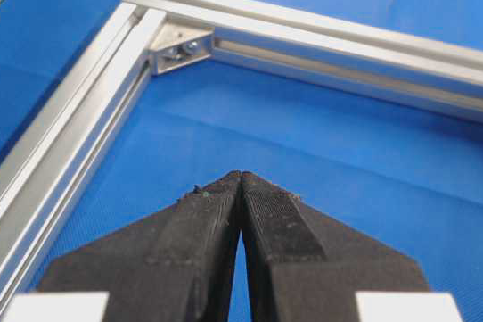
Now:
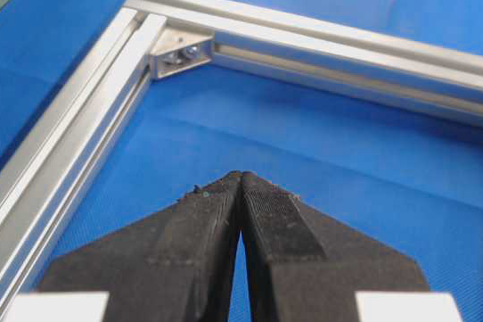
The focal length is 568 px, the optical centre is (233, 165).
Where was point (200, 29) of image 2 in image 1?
[199, 24]
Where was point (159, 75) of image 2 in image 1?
[158, 70]
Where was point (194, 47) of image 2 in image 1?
[194, 42]
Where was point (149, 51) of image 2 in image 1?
[148, 46]
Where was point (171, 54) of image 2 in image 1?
[171, 50]
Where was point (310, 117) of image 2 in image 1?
[311, 112]
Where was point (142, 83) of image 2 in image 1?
[141, 78]
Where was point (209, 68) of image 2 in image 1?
[209, 63]
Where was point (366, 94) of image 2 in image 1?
[367, 89]
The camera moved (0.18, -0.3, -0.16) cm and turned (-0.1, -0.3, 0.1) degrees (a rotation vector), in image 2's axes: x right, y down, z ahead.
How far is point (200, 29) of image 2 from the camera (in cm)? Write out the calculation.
Match in image 1: (199, 24)
Lens distortion: small
With the camera's turn undone = (199, 24) rotated by (0.1, 0.3, -0.1) degrees = (202, 23)
Parallax in y = 23 - 29 = -6 px, too small to triangulate
Depth by eye ≈ 32.8 cm
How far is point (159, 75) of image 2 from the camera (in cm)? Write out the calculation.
Match in image 1: (158, 70)
Lens distortion: small
With the camera's turn undone = (158, 70) rotated by (0.1, 0.3, -0.1) degrees = (161, 69)
Parallax in y = 69 - 75 = -6 px, too small to triangulate
Depth by eye ≈ 32.7 cm
